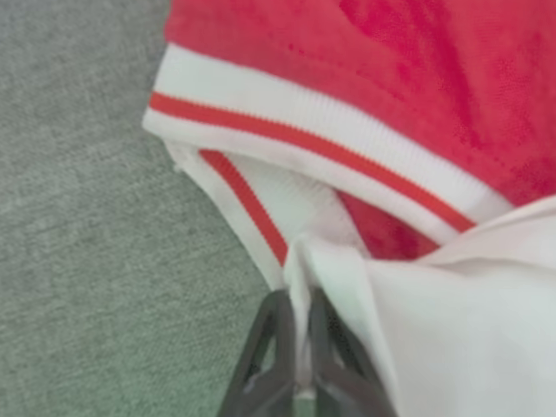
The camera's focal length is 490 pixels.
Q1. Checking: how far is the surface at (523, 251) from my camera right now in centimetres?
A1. The depth is 9.2 centimetres.

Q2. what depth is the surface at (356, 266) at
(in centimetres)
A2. About 9.1 centimetres from the camera.

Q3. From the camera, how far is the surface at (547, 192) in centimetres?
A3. Estimated at 10.0 centimetres.

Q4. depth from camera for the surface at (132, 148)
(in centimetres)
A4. I'd estimate 11.5 centimetres.

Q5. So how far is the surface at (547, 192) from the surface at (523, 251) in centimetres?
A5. Close to 1.6 centimetres.

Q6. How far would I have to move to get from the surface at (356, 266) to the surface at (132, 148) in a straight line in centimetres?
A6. It comes to 5.9 centimetres.

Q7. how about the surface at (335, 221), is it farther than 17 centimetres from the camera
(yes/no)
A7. No.

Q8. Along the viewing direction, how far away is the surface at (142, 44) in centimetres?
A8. 11.9 centimetres from the camera.

